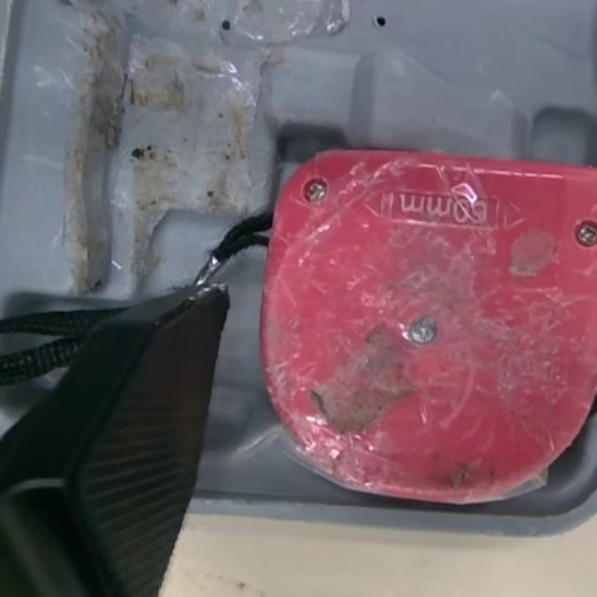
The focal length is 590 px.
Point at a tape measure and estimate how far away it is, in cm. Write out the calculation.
Position in the image: (437, 318)
Edge pixels: (420, 499), (450, 155)
Size in the image = sqrt((450 - 420)**2 + (499 - 155)**2) = 345 px
Actual size ~ 6.0 cm
Depth = focal length * actual size / size in the image = 590 * 6.0 / 345 = 10.3 cm
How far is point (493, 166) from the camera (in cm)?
10.5
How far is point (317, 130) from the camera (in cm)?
12.3
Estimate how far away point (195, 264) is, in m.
0.124
